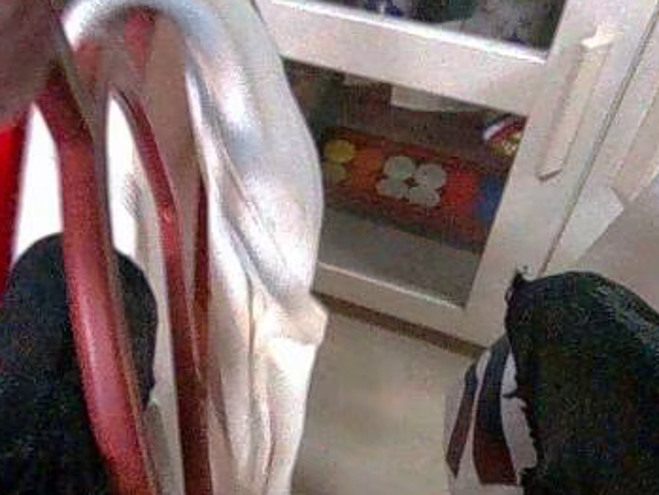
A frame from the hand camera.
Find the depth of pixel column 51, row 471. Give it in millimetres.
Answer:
Roughly 63 millimetres
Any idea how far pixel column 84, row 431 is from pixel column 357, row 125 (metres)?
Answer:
Roughly 0.797 metres
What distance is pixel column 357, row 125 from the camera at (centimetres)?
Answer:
Roughly 84.9 centimetres
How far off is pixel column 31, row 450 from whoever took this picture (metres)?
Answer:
Roughly 0.062 metres
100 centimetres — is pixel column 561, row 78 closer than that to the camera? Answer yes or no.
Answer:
Yes
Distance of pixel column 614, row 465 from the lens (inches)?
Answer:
Roughly 3.1 inches
